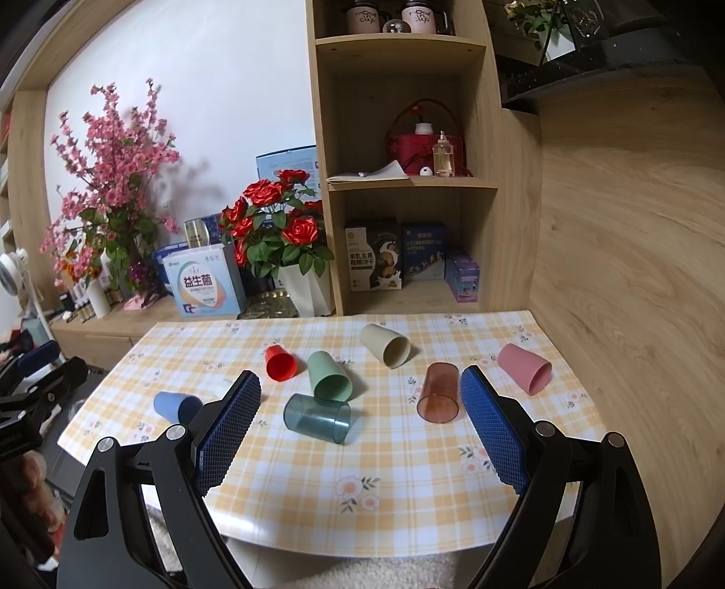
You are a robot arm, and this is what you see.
Query: Would the pink cup at 529,371 be left of centre in a horizontally flipped copy of this image?
(1) no (2) yes
Result: (2) yes
Query: Pushing it away from the image centre, which direction does the pink cup at 529,371 go: right or left?
(1) right (2) left
Result: (1) right
